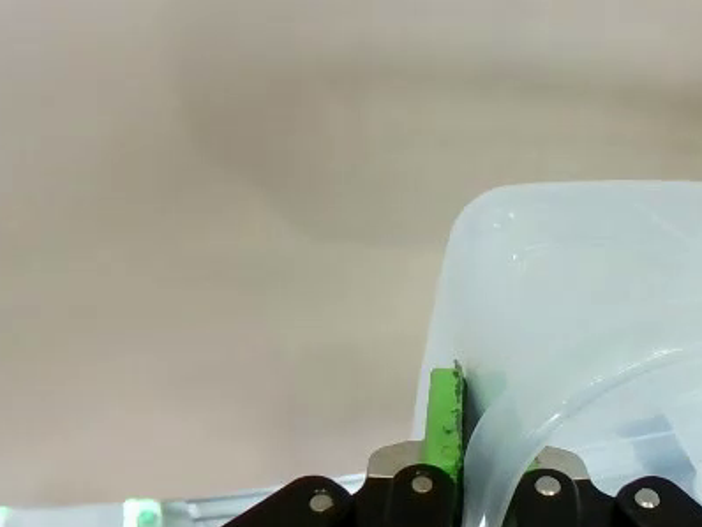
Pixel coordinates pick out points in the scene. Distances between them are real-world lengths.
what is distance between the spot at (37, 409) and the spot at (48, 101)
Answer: 0.193 m
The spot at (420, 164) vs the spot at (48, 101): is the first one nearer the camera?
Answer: No
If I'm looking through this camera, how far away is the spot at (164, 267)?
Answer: Around 0.328 m.
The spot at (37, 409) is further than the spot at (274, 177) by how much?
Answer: Around 0.049 m, I think.
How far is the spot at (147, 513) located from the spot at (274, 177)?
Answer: 0.423 m
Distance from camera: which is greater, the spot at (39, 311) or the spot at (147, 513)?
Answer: The spot at (147, 513) is further away.
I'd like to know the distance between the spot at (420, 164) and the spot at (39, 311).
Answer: Just about 0.223 m.
